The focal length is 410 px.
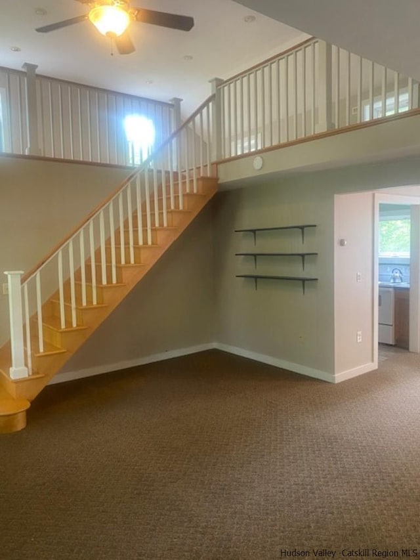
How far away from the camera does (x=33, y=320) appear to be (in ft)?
14.4

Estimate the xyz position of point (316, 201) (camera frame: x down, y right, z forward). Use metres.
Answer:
(-0.86, 1.17, 4.45)

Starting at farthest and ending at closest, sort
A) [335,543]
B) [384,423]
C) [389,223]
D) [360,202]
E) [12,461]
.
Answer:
[389,223]
[360,202]
[384,423]
[12,461]
[335,543]

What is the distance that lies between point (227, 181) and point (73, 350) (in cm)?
257

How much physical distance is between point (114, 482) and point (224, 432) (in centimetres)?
99

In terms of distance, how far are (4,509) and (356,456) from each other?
2284 millimetres

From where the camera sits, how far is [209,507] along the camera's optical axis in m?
2.34

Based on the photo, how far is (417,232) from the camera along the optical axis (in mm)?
5297

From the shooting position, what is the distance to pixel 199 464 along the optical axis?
281 cm

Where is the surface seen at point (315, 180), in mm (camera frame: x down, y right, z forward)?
(-1091, 1152, 4430)

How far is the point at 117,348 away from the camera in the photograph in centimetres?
503

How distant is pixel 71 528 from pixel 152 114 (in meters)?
5.37

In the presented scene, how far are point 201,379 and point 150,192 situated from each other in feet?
8.07

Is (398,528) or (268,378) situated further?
(268,378)

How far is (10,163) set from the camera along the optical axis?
4242mm

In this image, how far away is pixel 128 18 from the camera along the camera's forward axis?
342cm

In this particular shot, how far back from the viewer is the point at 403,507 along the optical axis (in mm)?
2305

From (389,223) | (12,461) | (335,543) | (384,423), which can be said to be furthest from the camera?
(389,223)

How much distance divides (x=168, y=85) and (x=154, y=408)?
5063 mm

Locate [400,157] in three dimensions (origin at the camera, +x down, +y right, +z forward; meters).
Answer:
(-1.09, 1.70, 3.60)

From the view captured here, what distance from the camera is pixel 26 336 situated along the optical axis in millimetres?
3773

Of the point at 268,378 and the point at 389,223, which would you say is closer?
the point at 268,378
